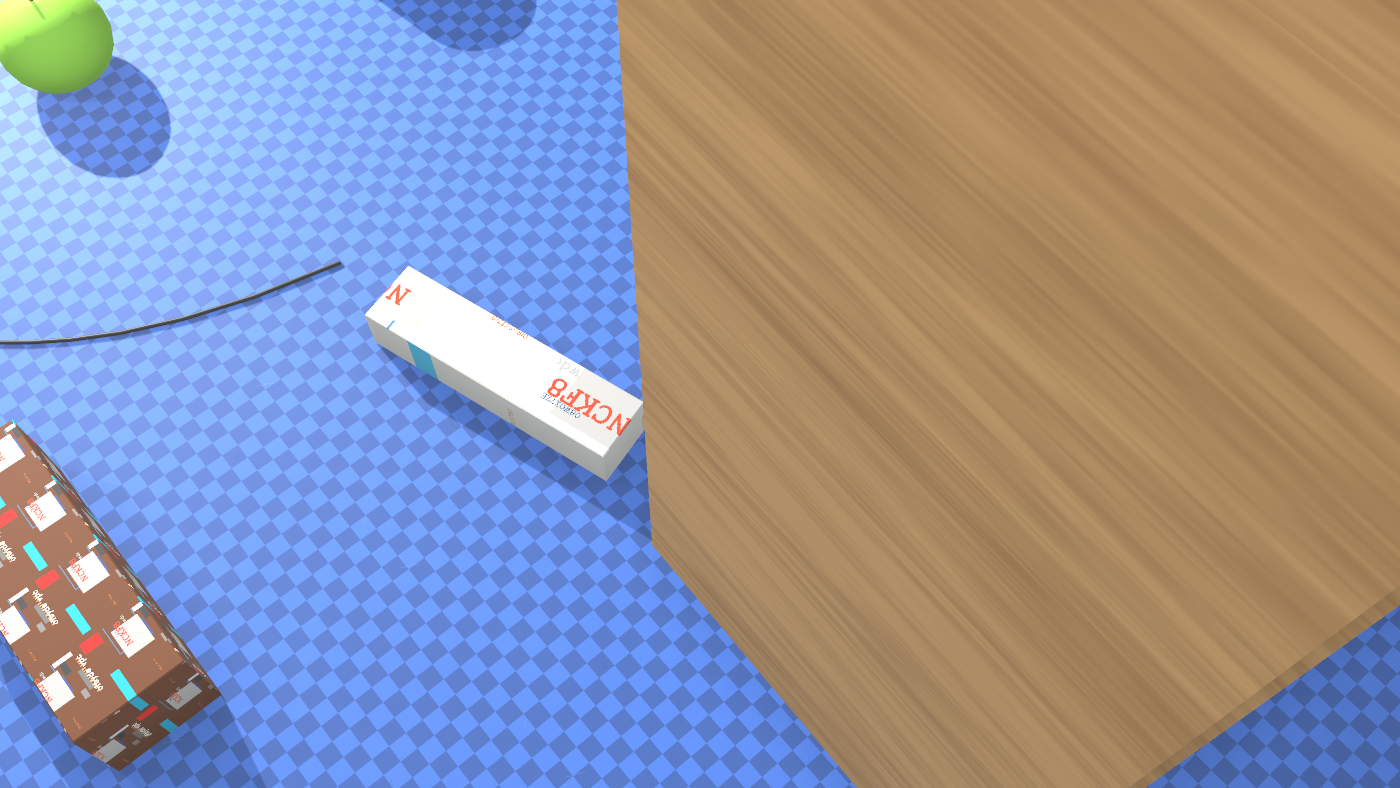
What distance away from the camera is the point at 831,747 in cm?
79.3

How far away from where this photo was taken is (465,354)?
892 millimetres

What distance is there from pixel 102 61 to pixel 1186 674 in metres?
0.917

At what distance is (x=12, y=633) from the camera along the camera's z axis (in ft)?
2.519

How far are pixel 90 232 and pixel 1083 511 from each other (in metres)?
0.822

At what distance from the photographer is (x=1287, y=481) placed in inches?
11.99

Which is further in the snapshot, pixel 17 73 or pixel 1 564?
pixel 17 73

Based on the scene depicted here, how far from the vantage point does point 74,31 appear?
0.987 m

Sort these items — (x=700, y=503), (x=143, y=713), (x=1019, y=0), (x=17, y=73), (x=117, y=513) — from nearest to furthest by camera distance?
(x=1019, y=0) < (x=700, y=503) < (x=143, y=713) < (x=117, y=513) < (x=17, y=73)

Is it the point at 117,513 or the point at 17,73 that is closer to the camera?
the point at 117,513

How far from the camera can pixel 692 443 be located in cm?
66.6

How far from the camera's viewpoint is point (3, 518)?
0.800m

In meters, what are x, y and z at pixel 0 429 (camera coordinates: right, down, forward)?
(-0.427, 0.022, 0.828)

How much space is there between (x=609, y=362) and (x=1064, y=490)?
56.9cm

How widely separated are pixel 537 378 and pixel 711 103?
47.2cm

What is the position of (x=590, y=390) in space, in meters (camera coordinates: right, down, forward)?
(-0.071, -0.002, 0.880)

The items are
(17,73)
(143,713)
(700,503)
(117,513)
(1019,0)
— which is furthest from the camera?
(17,73)

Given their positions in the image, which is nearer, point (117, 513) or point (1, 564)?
point (1, 564)

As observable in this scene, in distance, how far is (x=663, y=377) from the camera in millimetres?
642

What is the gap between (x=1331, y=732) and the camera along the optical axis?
2.677ft

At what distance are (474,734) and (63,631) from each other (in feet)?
0.787

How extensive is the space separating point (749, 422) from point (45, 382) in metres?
0.579

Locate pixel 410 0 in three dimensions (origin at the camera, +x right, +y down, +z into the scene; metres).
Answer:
(-0.232, -0.315, 1.087)
